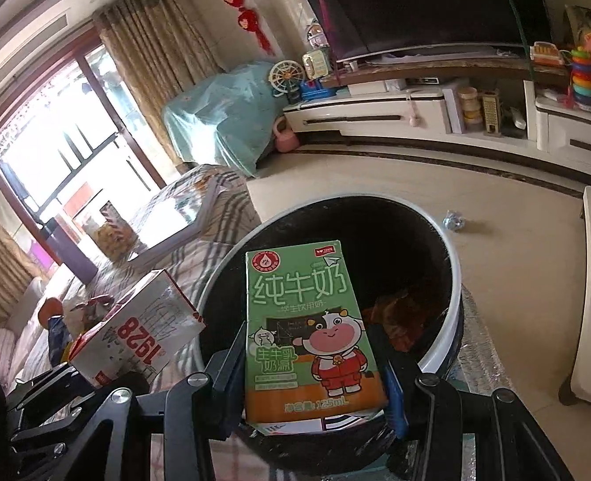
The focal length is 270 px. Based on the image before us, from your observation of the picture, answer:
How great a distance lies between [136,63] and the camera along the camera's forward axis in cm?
179.7

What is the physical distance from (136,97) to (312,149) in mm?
1750

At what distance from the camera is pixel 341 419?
7.6 centimetres

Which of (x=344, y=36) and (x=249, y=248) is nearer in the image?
(x=249, y=248)

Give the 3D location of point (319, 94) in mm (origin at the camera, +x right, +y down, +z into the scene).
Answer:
(141, -919, 1526)

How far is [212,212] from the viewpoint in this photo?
0.43 meters

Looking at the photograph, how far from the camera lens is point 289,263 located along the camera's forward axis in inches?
4.92

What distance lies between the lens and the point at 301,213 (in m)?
0.27

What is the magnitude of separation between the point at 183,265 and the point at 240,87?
1874mm

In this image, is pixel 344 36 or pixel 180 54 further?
pixel 180 54

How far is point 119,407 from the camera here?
0.06 meters

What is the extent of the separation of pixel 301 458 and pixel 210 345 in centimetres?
11.2

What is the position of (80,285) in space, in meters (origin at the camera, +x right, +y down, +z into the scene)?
(-0.614, 0.112, 0.583)

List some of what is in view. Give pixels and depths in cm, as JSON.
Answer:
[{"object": "crumpled scrap", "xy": [454, 221], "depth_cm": 76.5}, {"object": "red carton", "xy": [136, 338], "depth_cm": 13.1}, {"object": "green milk carton", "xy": [309, 334], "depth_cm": 9.6}]

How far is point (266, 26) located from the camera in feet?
5.13

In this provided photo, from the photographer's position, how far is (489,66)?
67.4cm

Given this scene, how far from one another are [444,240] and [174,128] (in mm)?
2483

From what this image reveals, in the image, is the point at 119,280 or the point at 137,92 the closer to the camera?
the point at 119,280
